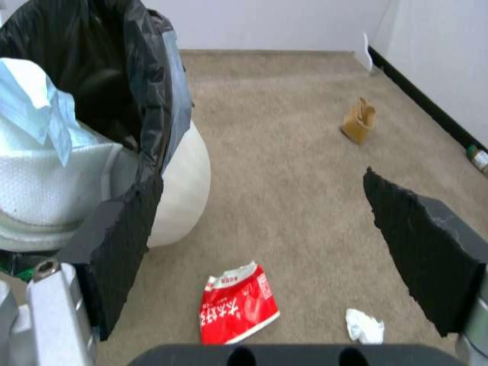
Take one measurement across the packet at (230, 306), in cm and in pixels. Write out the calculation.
Real size ≈ 15.2 cm
Opposite edges: (199, 318), (271, 292)
Size in the image = √((271 - 199)² + (318 - 292)²) = 77 px
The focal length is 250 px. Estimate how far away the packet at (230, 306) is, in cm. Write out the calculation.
Depth = focal length · real size / size in the image = 250 · 15.2 / 77 = 49.4 cm
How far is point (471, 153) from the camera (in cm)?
111.1
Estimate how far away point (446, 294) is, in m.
0.08
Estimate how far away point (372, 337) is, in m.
0.51
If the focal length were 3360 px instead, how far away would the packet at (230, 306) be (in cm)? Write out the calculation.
Depth = focal length · real size / size in the image = 3360 · 15.2 / 77 = 663.3 cm
